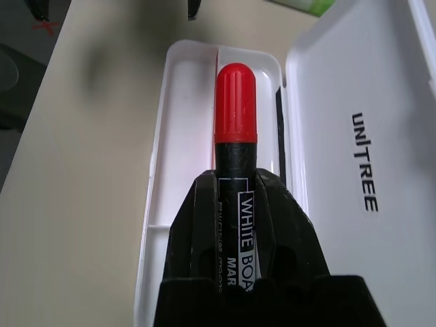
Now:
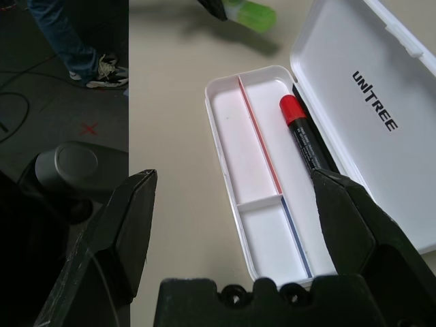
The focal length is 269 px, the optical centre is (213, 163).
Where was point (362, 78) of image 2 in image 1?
[362, 125]
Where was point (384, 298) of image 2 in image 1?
on the gripper
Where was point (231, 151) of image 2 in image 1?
[172, 146]
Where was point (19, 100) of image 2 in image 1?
out of view
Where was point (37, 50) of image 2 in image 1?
out of view
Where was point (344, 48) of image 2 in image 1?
[358, 75]
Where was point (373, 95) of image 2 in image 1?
[366, 155]
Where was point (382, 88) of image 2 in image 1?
[381, 153]
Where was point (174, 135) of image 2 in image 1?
[107, 95]
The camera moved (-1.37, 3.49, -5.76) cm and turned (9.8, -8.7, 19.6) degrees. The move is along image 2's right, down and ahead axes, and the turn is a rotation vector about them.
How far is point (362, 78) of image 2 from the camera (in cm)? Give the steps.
Same point in image 1: (362, 125)
Lens distortion: small
With the camera's turn undone = (362, 125) rotated by (-9.8, 8.7, -19.6) degrees = (399, 111)
Shift in x = 399 - 362 = 37 px
Pixels from centre = 399 - 213 = 186 px
Depth = (focal length * move right - pixels from centre * move ahead) / shift = (269 * (-1.37) - 186 * (-5.76)) / 37 = (-368.53 - (-1071.36)) / 37 = 702.83 / 37 = 19.0 cm
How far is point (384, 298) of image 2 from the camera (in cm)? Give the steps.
Same point in image 1: it moves with the camera, so can't triangulate
Estimated depth ~ 7.5 cm
